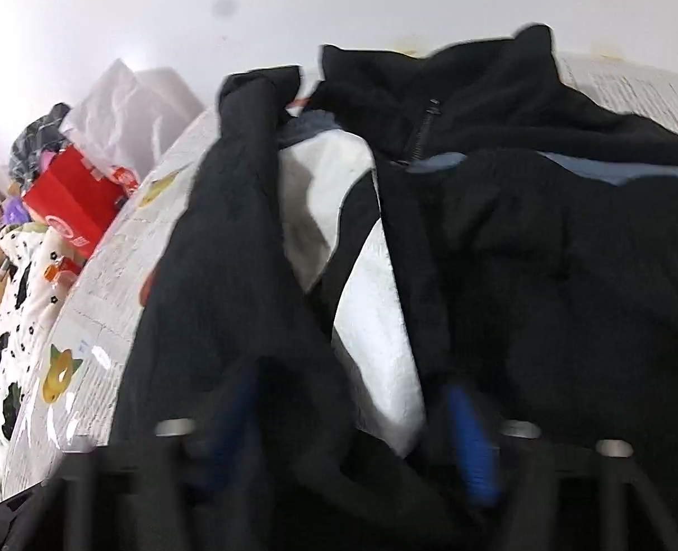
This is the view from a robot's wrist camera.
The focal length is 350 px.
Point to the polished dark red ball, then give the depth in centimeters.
Not in this picture.
